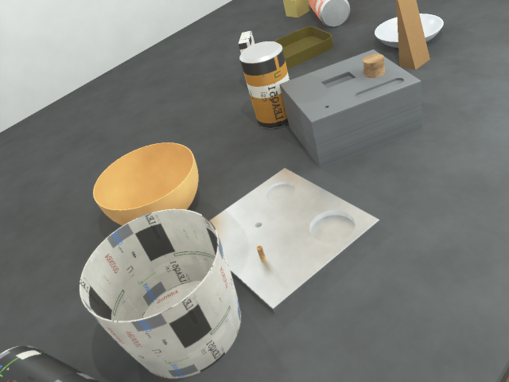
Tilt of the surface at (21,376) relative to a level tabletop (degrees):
9 deg
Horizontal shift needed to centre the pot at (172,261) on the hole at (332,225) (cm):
19 cm
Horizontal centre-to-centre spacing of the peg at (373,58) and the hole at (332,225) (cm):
23 cm
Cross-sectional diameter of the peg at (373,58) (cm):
3 cm
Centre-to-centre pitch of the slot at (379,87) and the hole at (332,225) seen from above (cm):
20 cm
